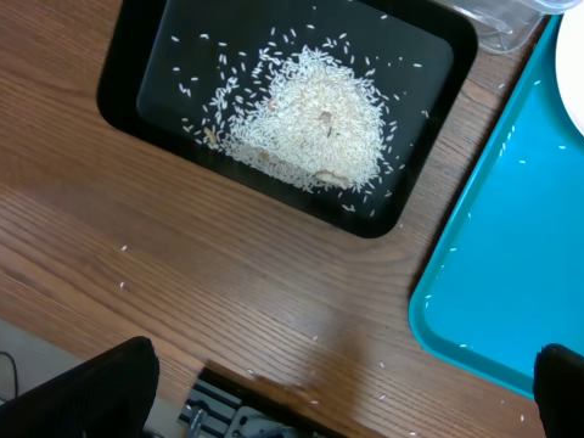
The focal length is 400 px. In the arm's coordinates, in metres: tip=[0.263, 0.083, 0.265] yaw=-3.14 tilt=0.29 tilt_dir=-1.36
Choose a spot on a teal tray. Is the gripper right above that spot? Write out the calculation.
Teal tray: pixel (567, 230)
Going straight down, the gripper lands at: (365, 206)
Gap right in the picture ≈ 0.179 m
Gap up in the picture ≈ -0.018 m
Picture right, in the arm's axes = (cos(yaw), sin(yaw)) = (cos(-3.14), sin(-3.14)) = (-1.000, -0.002)
Picture up, in the arm's axes = (-sin(yaw), cos(yaw)) = (0.002, -1.000)
Move = gap right * picture right + gap up * picture up = 0.179 * (-1.000, -0.002) + (-0.018) * (0.002, -1.000) = (-0.179, 0.018) m
Goal = tip + move = (0.263, 0.083) + (-0.179, 0.018) = (0.084, 0.101) m
Length of the move = sqrt((-0.179)^2 + 0.018^2) = 0.180 m
Lined up (within 0.02 m)? 0.180 >= 0.02, so no
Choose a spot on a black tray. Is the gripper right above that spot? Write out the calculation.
Black tray: pixel (426, 35)
Going straight down, the gripper lands at: (365, 206)
Gap right in the picture ≈ 0.047 m
Gap up in the picture ≈ 0.144 m
Picture right, in the arm's axes = (cos(yaw), sin(yaw)) = (cos(-3.14), sin(-3.14)) = (-1.000, -0.002)
Picture up, in the arm's axes = (-sin(yaw), cos(yaw)) = (0.002, -1.000)
Move = gap right * picture right + gap up * picture up = 0.047 * (-1.000, -0.002) + 0.144 * (0.002, -1.000) = (-0.047, -0.144) m
Goal = tip + move = (0.263, 0.083) + (-0.047, -0.144) = (0.216, -0.061) m
Length of the move = sqrt((-0.047)^2 + (-0.144)^2) = 0.151 m
Lined up (within 0.02 m)? 0.151 >= 0.02, so no
